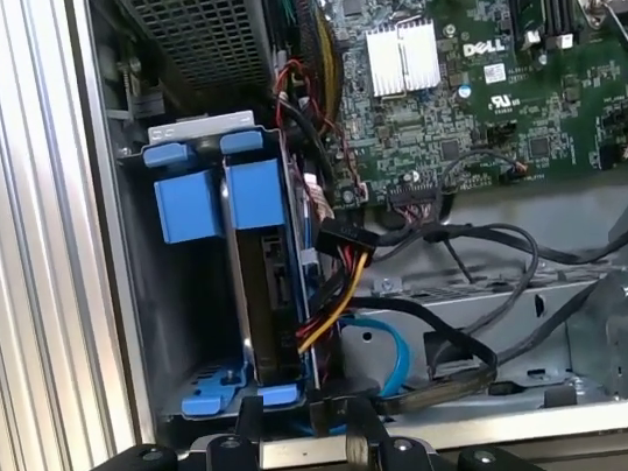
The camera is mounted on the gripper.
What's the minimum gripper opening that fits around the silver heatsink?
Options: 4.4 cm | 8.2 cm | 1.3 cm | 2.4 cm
4.4 cm
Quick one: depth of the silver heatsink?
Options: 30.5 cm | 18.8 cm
30.5 cm
